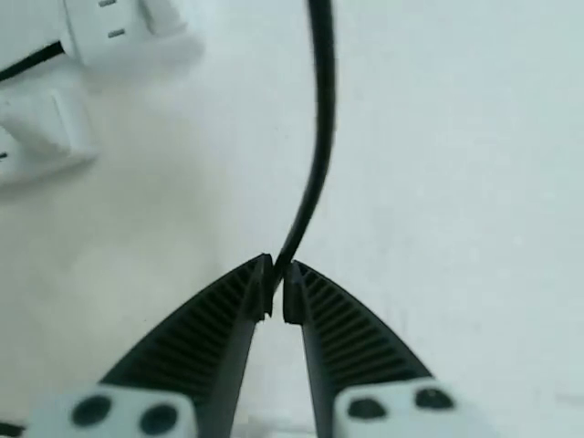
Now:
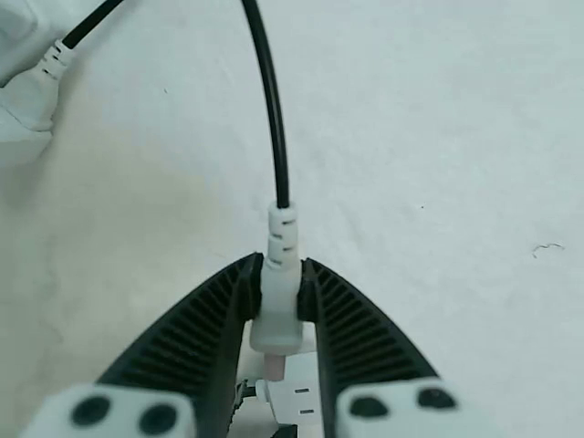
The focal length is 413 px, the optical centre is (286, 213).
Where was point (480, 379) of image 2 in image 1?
out of view
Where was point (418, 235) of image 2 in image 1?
[461, 358]
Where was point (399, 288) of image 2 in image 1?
hidden
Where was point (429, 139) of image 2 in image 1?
[502, 271]
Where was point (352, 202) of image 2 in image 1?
[411, 305]
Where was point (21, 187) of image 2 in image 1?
[78, 175]
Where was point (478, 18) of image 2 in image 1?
[579, 182]
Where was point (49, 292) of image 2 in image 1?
[57, 292]
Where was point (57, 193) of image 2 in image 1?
[114, 195]
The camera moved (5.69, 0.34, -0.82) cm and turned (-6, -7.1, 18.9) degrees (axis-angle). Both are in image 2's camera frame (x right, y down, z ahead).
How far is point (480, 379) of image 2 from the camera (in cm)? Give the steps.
Same point in image 1: out of view, so can't triangulate
Estimated depth ≈ 20.8 cm
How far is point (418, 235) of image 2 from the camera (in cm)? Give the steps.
Same point in image 1: (461, 358)
Lens distortion: small
With the camera's turn undone = (461, 358) rotated by (6, 7.1, -18.9) degrees = (552, 245)
Parallax in x = 552 − 418 = 134 px
Pixels from centre = 552 − 286 = 266 px
Depth = (focal length × move right − pixels from centre × move ahead) ÷ parallax = (413 × 5.69 − 266 × (-0.82)) ÷ 134 = (2349.97 − (-218.12)) ÷ 134 = 2568.09 ÷ 134 = 19.2 cm
